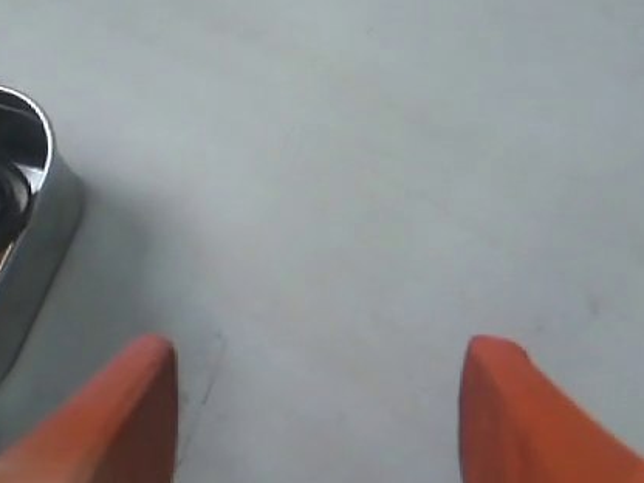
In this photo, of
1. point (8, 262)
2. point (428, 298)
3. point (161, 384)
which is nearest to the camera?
point (161, 384)

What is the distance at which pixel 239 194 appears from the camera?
1.252 feet

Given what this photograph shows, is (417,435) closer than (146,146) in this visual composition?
Yes

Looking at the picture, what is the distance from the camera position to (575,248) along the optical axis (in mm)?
351

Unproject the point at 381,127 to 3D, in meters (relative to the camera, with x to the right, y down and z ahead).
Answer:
(0.030, -0.058, 0.384)

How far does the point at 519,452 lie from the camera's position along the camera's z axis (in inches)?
3.69

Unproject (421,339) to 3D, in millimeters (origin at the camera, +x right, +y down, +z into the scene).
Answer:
(45, 44, 347)

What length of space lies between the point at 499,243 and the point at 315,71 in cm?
13.2

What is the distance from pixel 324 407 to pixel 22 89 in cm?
24.0

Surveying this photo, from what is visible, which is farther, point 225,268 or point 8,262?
point 225,268

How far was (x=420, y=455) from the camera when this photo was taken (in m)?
0.332

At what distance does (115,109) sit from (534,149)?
21.9cm

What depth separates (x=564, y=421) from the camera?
0.092 meters

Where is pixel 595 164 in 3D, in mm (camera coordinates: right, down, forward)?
(130, -37, 363)

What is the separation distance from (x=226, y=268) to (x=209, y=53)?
0.124 meters

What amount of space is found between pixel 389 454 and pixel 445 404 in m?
0.032

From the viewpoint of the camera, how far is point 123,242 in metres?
0.381

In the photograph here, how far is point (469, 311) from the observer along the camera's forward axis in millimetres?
348

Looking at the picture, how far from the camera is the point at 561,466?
8.3cm

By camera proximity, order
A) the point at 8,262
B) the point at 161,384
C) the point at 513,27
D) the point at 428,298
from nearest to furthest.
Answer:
the point at 161,384 → the point at 8,262 → the point at 428,298 → the point at 513,27

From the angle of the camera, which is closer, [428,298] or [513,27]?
[428,298]

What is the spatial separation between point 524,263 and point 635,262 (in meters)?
0.049

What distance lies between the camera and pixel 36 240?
1.079 feet
